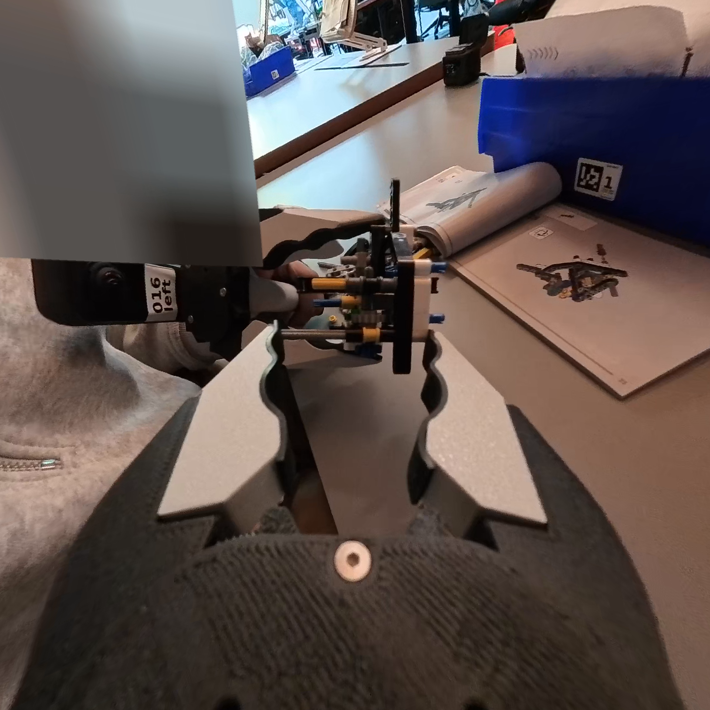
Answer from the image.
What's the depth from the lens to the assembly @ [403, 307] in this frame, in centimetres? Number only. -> 13.9
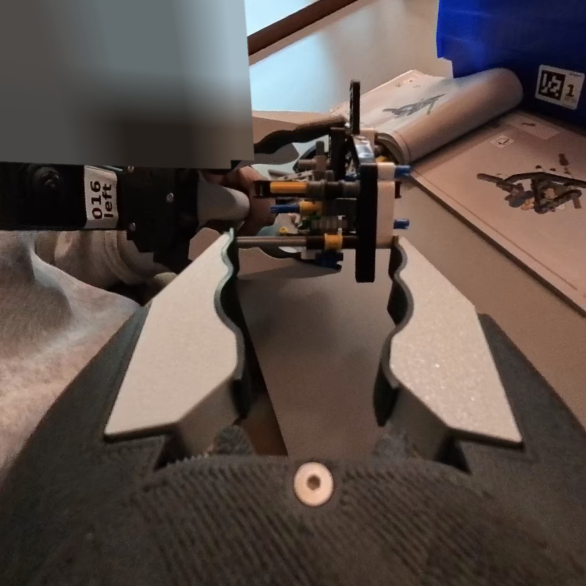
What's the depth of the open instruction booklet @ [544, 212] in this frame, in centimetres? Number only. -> 21.4
